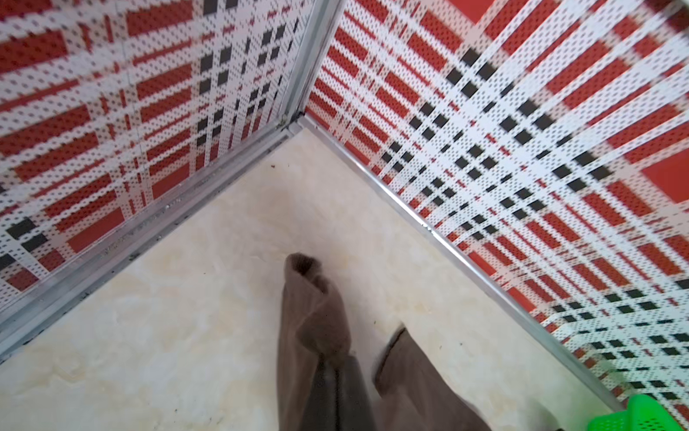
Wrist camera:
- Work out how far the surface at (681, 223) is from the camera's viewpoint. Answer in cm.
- 43.7 cm, roughly.
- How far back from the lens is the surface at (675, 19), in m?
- Looks like 0.318 m.
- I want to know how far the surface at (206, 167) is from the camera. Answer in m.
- I'd estimate 0.517 m.
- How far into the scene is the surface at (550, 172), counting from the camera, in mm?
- It's roughly 481 mm from the lens.
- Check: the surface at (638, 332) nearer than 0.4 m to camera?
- No.
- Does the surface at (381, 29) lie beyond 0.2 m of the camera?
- Yes.
